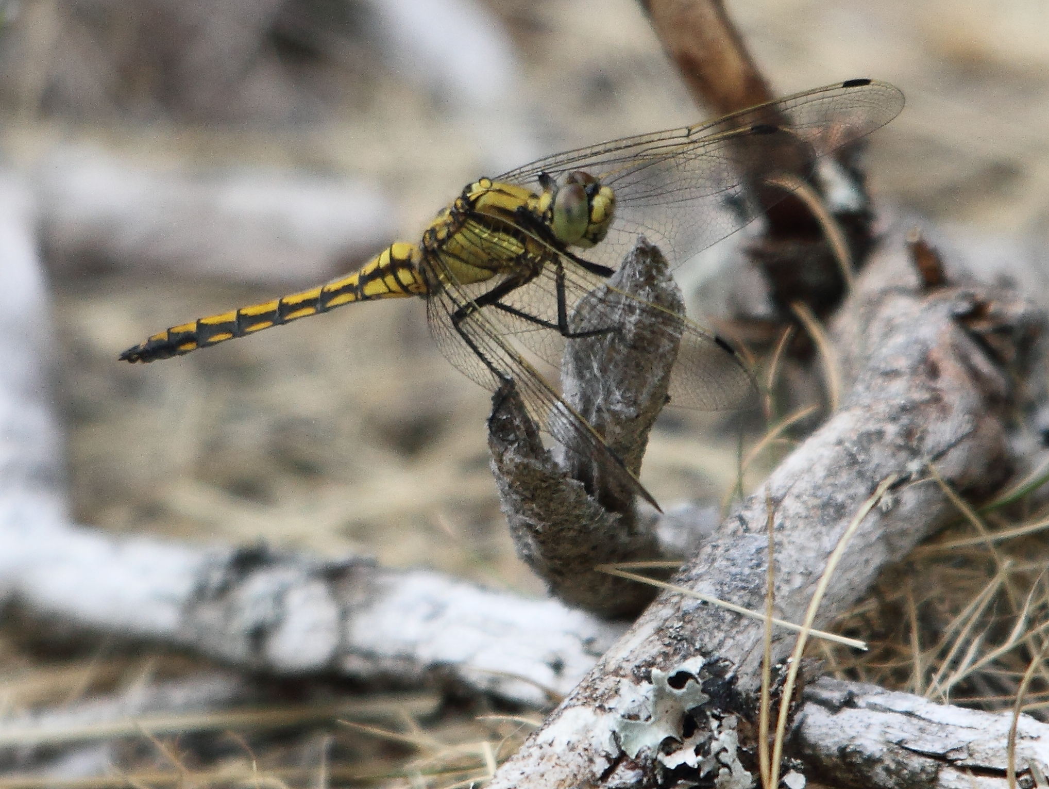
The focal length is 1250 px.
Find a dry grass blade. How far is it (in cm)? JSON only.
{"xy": [728, 606], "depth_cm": 8.8}
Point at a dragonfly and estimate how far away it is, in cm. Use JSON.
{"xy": [576, 248], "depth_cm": 11.5}
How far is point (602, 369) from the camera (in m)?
0.095
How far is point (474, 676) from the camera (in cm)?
10.7
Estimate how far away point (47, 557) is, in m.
0.130
